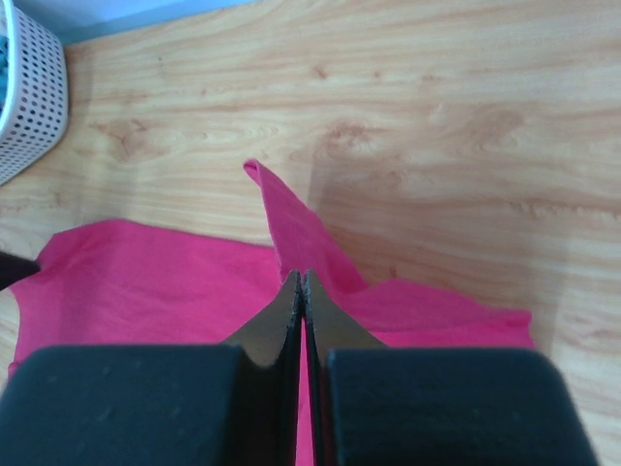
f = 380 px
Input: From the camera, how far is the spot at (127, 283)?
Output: 451 millimetres.
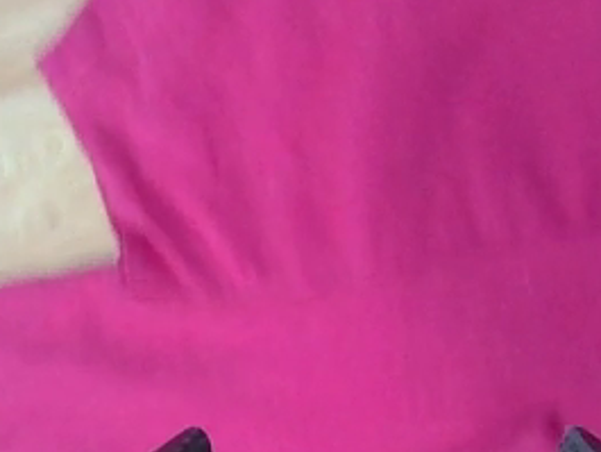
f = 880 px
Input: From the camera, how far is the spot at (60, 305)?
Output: 342 millimetres.
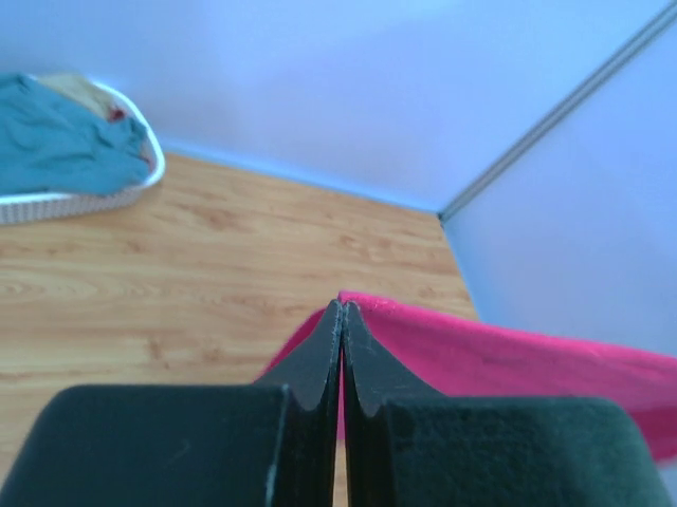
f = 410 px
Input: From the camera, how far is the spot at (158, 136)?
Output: 826 millimetres.
